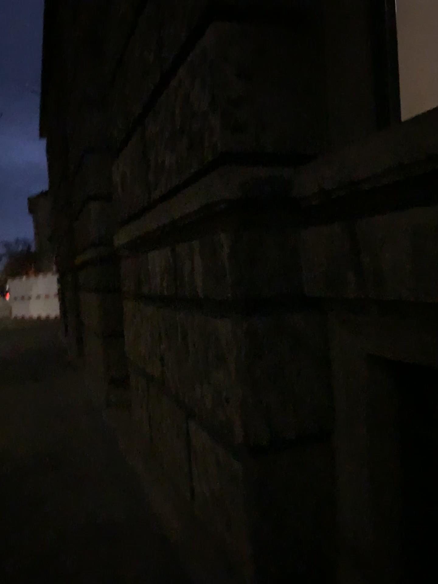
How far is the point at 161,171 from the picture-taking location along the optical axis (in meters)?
2.37

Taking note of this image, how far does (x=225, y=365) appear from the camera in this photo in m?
1.74

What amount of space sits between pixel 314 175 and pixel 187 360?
3.27 feet

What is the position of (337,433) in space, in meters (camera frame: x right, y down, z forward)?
(0.44, 0.54, 1.79)

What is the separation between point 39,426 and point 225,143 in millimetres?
3984

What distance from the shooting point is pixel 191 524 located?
7.93ft

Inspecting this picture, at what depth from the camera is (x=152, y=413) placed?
2959 mm

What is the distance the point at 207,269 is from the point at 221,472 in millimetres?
790

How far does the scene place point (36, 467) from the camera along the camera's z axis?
366 cm

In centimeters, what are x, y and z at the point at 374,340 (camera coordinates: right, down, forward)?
(49, 17, 154)

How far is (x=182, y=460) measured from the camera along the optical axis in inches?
95.3

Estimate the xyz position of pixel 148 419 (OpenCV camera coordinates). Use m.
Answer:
(-0.44, 0.85, 3.09)

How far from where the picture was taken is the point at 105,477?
346 cm

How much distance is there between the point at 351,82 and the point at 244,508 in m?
1.60

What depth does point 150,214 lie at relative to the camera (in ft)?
8.23

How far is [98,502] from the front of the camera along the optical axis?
3070mm

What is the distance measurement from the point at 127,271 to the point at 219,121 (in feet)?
6.68
